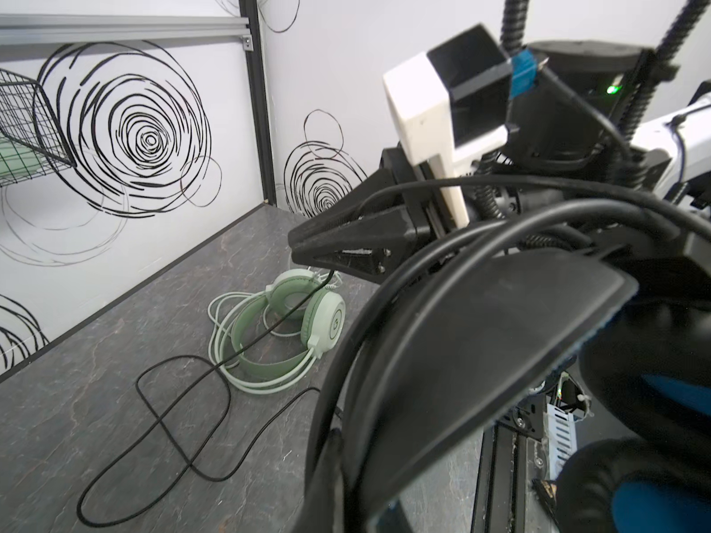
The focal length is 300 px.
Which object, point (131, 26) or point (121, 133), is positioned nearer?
point (131, 26)

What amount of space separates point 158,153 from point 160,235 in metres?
0.169

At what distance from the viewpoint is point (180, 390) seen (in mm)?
471

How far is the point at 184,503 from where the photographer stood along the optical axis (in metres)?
0.364

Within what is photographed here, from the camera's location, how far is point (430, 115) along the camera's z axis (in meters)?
0.117

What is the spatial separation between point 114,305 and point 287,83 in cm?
63.0

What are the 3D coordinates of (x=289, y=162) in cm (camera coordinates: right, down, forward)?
(-19.8, -29.1, 89.6)

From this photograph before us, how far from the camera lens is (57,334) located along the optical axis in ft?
1.809

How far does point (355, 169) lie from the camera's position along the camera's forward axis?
2.647 feet

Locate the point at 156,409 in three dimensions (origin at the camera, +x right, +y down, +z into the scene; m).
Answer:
(-0.302, 0.204, 0.446)

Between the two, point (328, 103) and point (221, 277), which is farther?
point (328, 103)

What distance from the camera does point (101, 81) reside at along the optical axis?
0.510 m

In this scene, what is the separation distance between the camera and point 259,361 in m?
0.523

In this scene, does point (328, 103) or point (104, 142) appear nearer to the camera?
point (104, 142)

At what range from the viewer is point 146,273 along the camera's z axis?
67.7 cm

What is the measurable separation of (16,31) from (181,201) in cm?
35.1

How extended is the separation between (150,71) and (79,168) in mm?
216

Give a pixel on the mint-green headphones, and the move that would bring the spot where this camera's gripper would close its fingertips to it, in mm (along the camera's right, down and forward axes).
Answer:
(329, 324), offset (-44, 42, 414)
